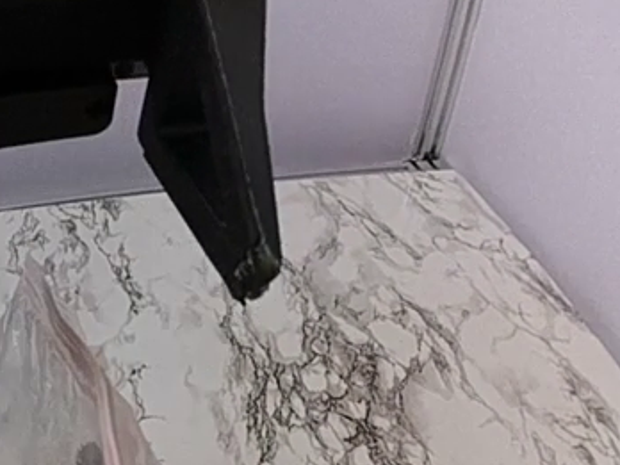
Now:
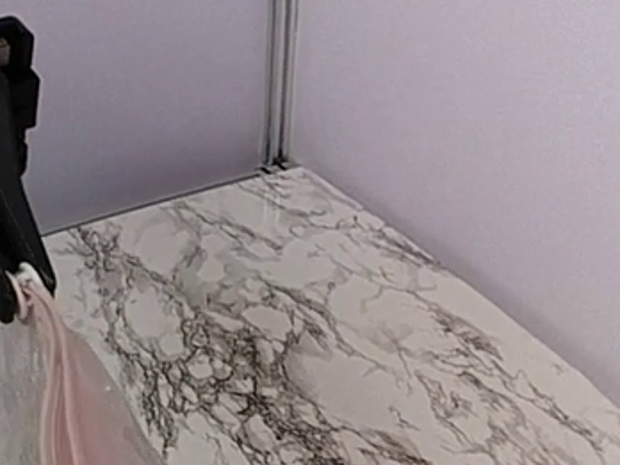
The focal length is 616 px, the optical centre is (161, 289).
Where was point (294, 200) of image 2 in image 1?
[441, 206]
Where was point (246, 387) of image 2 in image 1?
[359, 412]
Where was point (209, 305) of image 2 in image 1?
[336, 308]
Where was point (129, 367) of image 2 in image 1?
[239, 362]
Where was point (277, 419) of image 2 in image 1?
[383, 456]
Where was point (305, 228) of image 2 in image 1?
[448, 242]
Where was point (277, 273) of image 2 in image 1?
[412, 287]
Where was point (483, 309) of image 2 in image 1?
[612, 376]
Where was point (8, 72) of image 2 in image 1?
moved
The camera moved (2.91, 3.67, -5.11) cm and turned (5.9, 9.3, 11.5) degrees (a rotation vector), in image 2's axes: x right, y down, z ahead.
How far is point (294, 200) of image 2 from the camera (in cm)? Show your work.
In image 1: (441, 206)
Lens distortion: too large to triangulate
Estimated depth ≈ 80.7 cm
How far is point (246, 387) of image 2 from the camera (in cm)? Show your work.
In image 1: (359, 412)
Lens distortion: too large to triangulate
Estimated depth ≈ 54.8 cm
